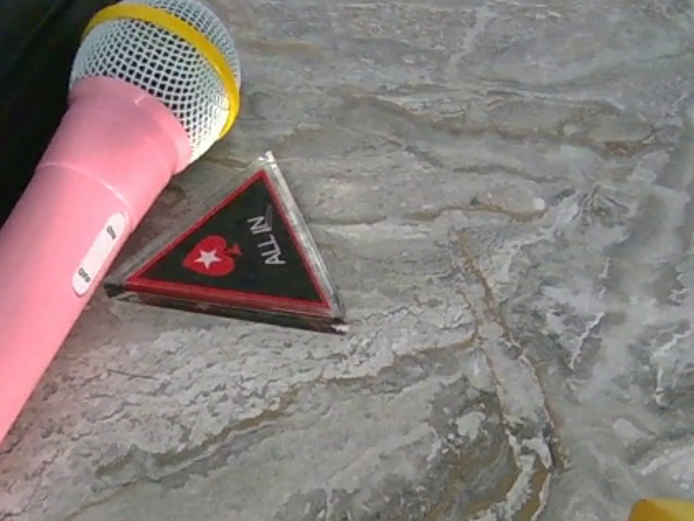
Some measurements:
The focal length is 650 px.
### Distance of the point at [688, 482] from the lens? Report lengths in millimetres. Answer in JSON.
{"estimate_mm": 161}

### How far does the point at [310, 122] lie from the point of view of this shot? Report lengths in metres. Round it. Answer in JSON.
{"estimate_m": 0.24}

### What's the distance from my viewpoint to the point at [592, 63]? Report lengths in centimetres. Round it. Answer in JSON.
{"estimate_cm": 27}

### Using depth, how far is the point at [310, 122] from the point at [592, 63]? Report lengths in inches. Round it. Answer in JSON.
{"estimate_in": 5}

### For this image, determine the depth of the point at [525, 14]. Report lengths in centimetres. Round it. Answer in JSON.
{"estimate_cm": 29}

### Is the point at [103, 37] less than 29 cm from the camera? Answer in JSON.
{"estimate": true}

